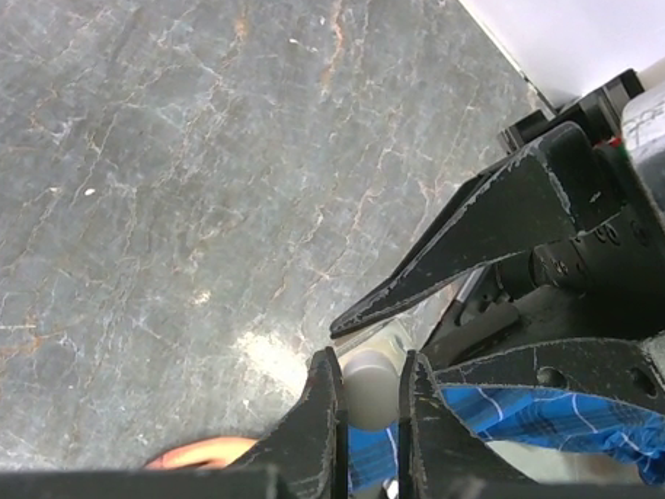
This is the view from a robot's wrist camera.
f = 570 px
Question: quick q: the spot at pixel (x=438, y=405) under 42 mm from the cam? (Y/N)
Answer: N

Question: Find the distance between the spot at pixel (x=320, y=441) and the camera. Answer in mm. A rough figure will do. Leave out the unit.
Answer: 88

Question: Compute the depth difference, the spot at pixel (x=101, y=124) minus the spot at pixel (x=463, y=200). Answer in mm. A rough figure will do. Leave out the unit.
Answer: 382

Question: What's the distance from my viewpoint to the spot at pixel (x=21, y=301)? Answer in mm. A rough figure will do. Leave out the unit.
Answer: 486

